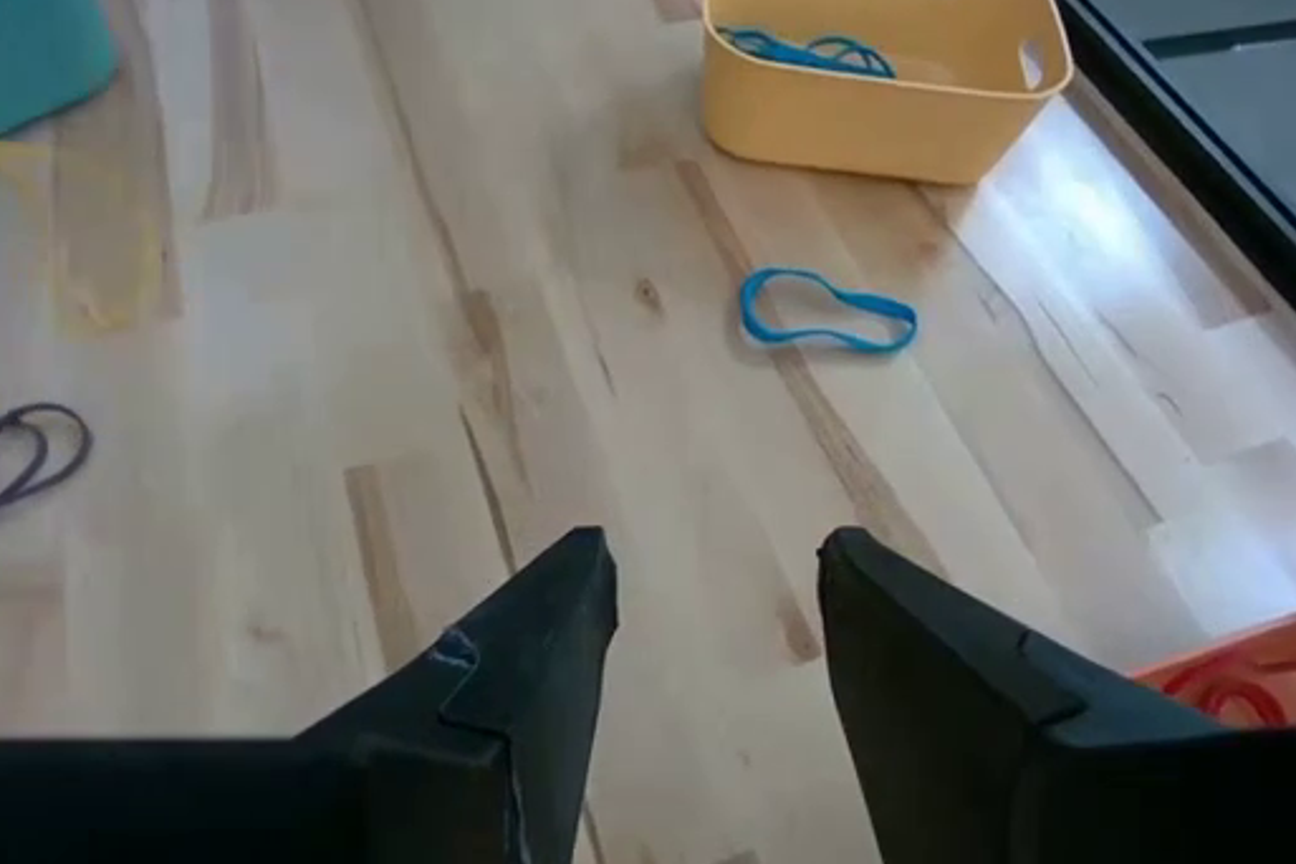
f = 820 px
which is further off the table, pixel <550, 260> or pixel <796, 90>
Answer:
pixel <796, 90>
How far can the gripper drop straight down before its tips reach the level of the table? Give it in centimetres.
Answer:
~15.7cm
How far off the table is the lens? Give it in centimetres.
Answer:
~26.0cm
